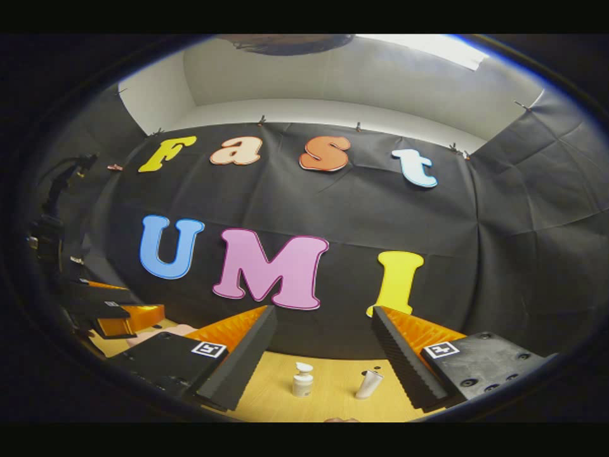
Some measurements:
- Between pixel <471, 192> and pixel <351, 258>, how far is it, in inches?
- 28.5 inches
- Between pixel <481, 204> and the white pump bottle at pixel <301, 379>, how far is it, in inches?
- 40.9 inches
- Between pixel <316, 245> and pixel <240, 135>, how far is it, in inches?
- 26.7 inches
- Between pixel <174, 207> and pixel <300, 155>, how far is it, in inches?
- 22.9 inches
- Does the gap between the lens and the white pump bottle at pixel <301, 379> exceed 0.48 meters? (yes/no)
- no
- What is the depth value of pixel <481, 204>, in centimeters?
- 58.5 centimeters
